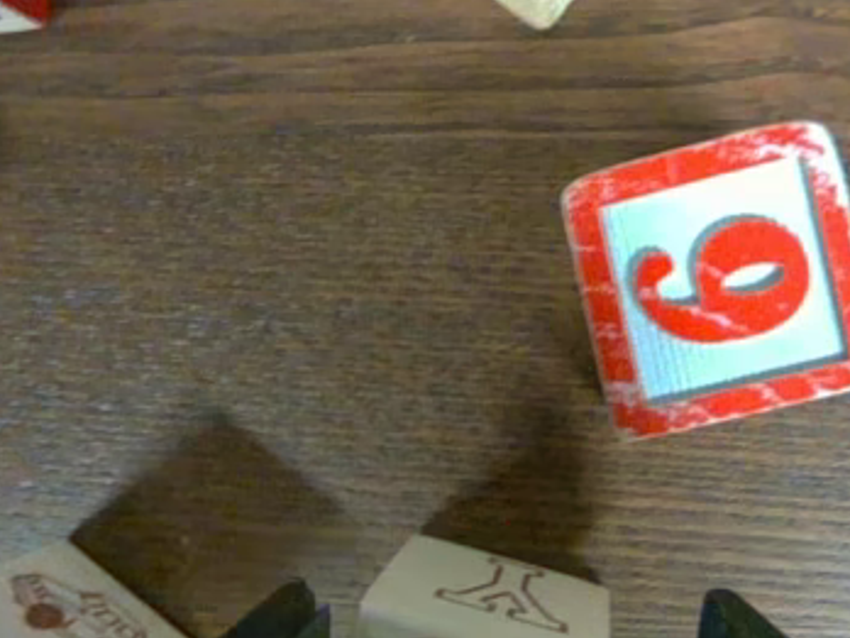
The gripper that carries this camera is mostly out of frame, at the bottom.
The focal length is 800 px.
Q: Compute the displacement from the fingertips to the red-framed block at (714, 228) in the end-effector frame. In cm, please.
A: 2.3 centimeters right, 4.6 centimeters up and 1.1 centimeters forward.
